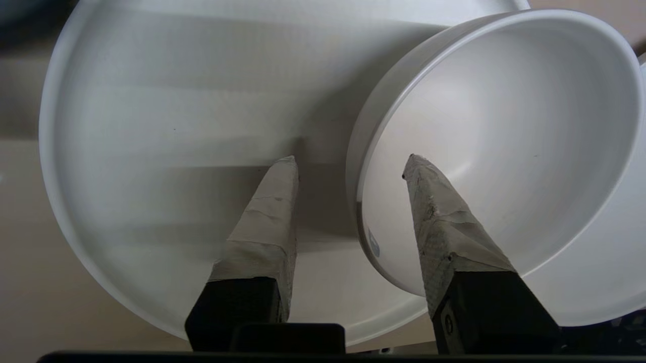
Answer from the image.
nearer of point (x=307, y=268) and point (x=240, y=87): Point (x=240, y=87)
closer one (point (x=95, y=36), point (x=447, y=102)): Point (x=95, y=36)
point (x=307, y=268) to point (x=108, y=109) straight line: 12.6 cm
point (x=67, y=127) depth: 12.4 cm
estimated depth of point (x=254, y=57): 13.5 cm
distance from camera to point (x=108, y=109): 12.8 cm
